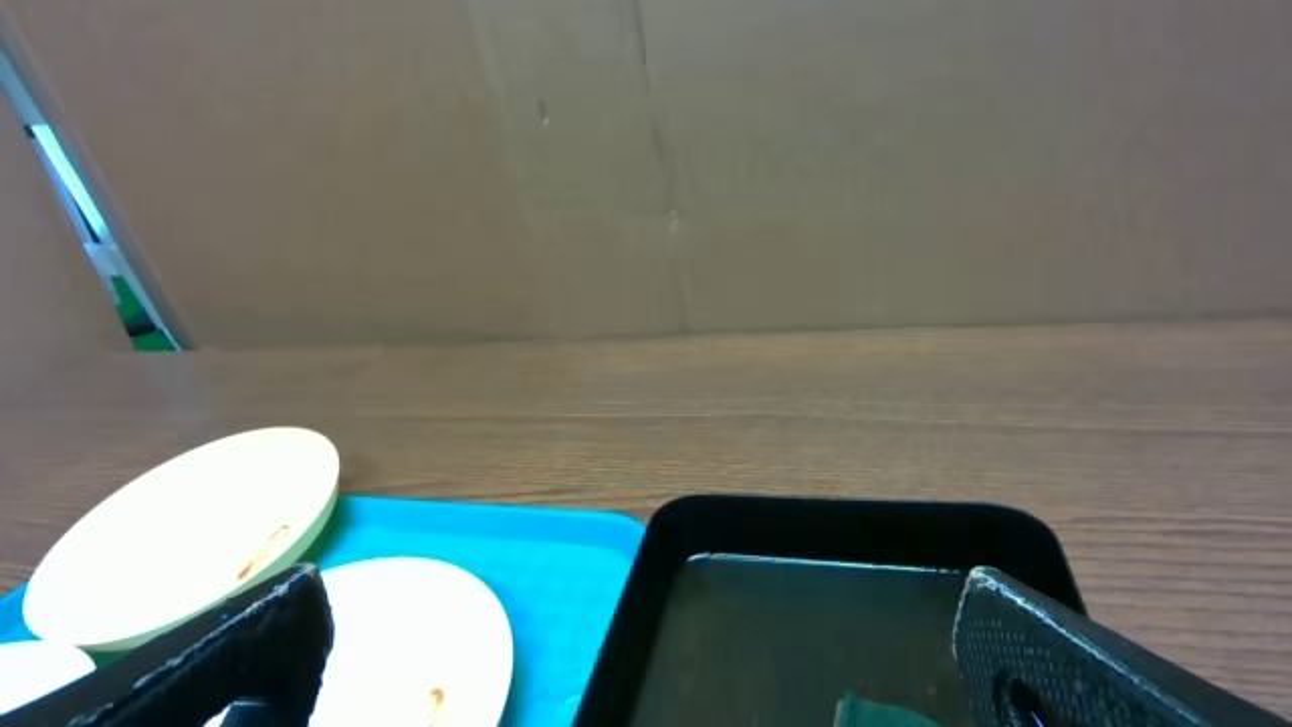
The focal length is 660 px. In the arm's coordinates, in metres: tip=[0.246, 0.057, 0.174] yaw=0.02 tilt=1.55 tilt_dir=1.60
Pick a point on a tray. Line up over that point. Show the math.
Tray: pixel (550, 554)
Spot straight below the gripper: below the picture
Error right in the picture ≈ -0.085 m
Error up in the picture ≈ 0.226 m
Picture right, in the arm's axes = (cos(yaw), sin(yaw)) = (cos(0.02), sin(0.02)) = (1.000, 0.020)
Picture up, in the arm's axes = (-sin(yaw), cos(yaw)) = (-0.020, 1.000)
Move = error right * picture right + error up * picture up = -0.085 * (1.000, 0.020) + 0.226 * (-0.020, 1.000) = (-0.090, 0.224) m
New position = tip + move = (0.246, 0.057) + (-0.090, 0.224) = (0.156, 0.281) m
Length of the move = sqrt((-0.090)^2 + 0.224^2) = 0.241 m
Lined up to begin with (within 0.02 m)? 0.241 >= 0.02, so no
